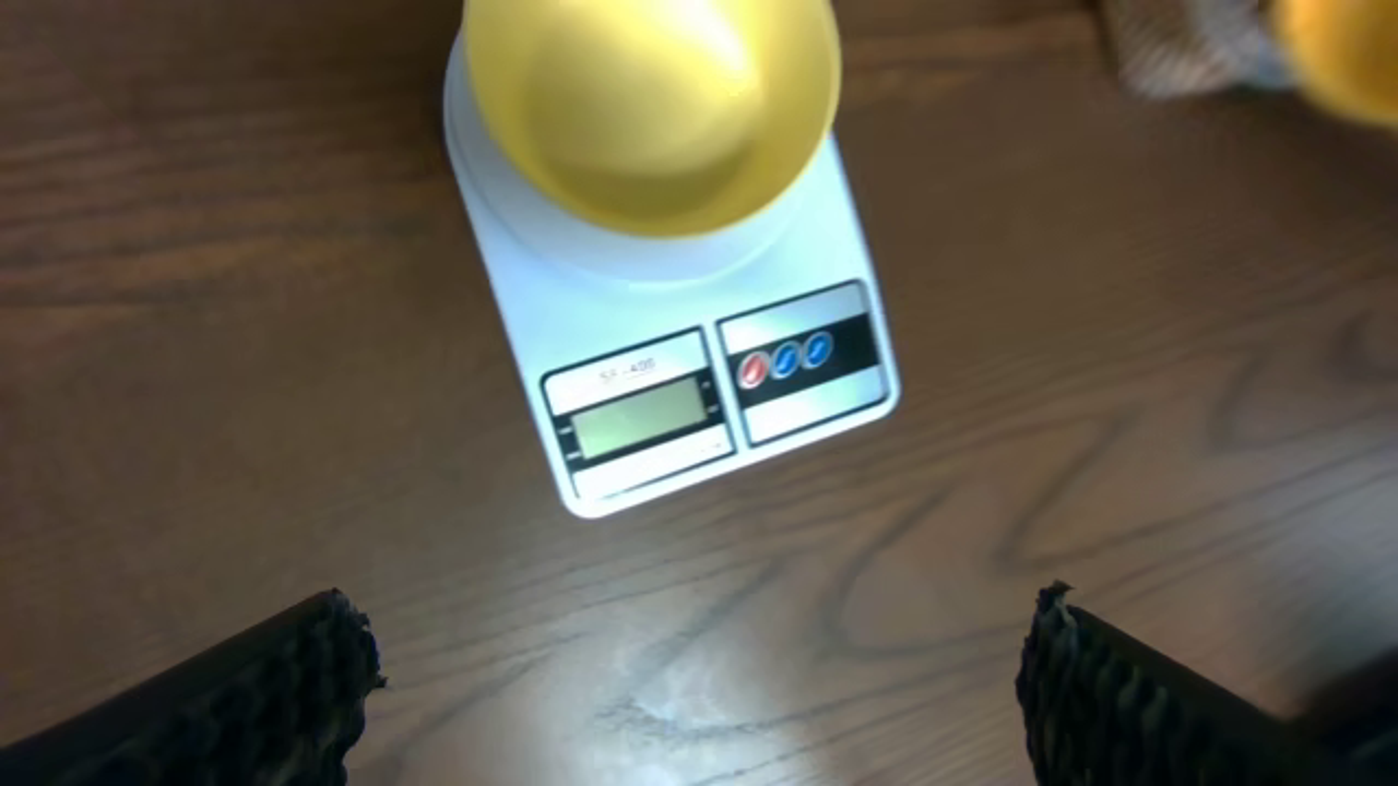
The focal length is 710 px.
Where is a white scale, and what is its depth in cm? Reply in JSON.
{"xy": [702, 346], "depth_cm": 28.8}
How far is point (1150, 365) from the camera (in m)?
0.360
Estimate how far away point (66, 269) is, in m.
0.257
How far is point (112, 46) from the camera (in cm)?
26.1
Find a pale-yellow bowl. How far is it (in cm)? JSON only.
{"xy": [658, 99], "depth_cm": 26.6}
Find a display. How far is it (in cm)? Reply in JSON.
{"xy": [652, 413], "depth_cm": 28.6}
